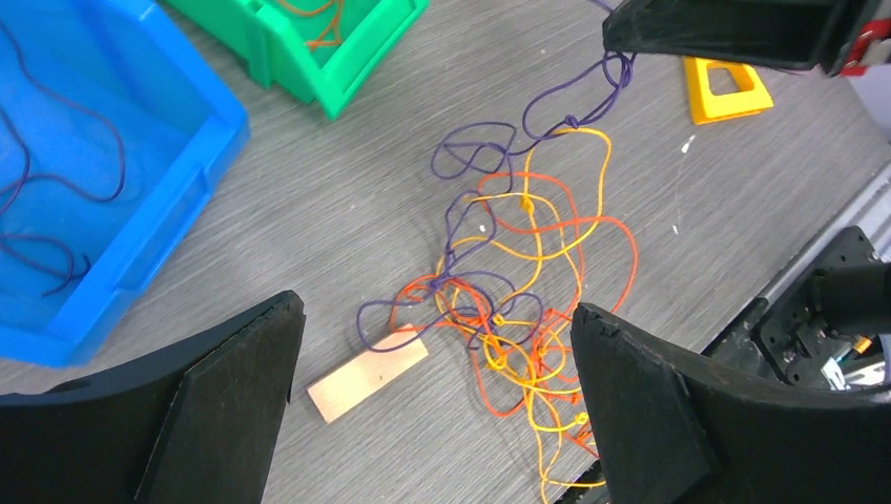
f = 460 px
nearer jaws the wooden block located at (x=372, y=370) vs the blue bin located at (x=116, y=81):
wooden block
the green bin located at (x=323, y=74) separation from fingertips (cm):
19
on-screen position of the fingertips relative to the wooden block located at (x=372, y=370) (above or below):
above
